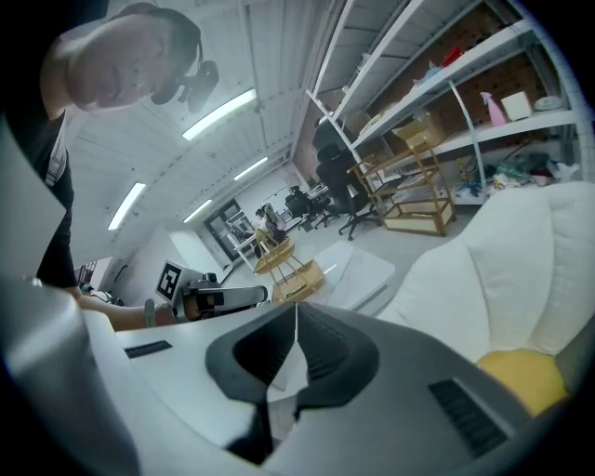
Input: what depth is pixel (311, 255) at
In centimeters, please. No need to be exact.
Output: 221 centimeters
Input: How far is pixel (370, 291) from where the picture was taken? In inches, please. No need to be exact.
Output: 15 inches
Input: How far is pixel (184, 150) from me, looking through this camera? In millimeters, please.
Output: 1958 millimeters
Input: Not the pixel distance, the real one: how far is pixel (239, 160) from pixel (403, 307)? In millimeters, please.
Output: 4721 millimeters
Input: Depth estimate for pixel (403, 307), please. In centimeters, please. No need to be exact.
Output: 30 centimeters
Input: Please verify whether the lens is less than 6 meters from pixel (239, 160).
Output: yes
